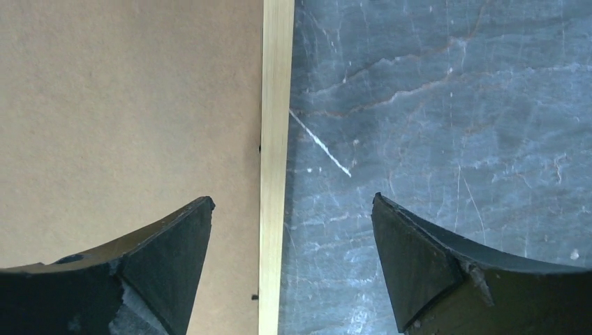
[INFO] fingertips to the thin white scratch at (315, 139) (inches): 2
